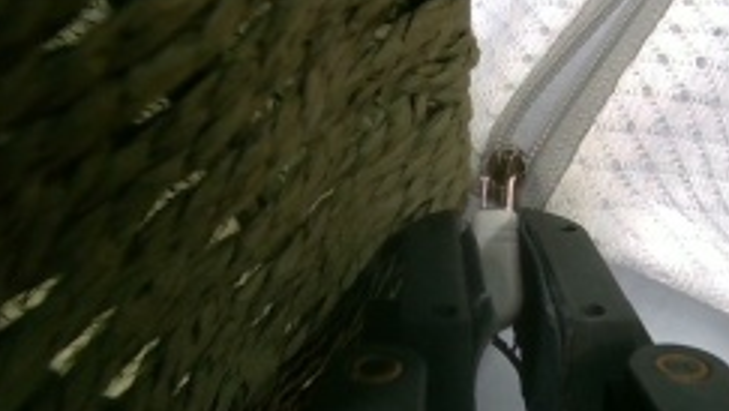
How much distance separates the camera from pixel (43, 52)? No need to be exact.
36mm

Tell me if pixel (397, 40) is farther away than pixel (607, 16). Yes or no?
no

distance camera pixel (229, 283)
No need to be exact.
67mm

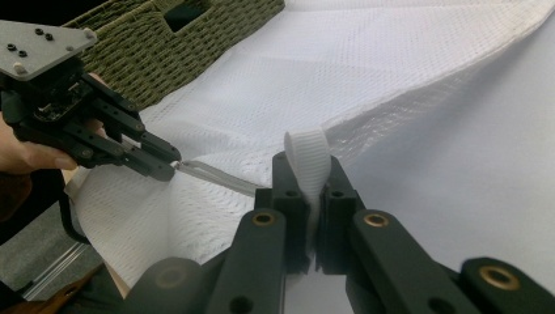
How much distance separates the camera from pixel (538, 177)? No need to be exact.
173mm

Tell me if pixel (178, 60) is farther away than pixel (377, 151). Yes or no?
yes

distance camera pixel (475, 141)
No need to be exact.
202mm

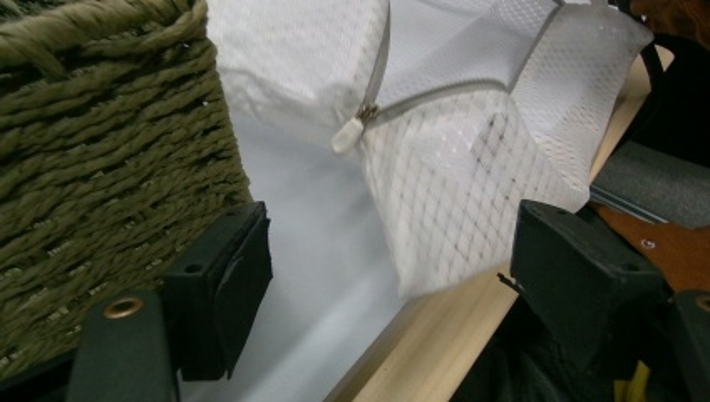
How much distance separates the camera from pixel (432, 329)? No need to be exact.
167mm

Tell me if pixel (337, 188) is farther away than pixel (426, 72). Yes or no?
no

distance camera pixel (638, 335)
No need to be exact.
68mm

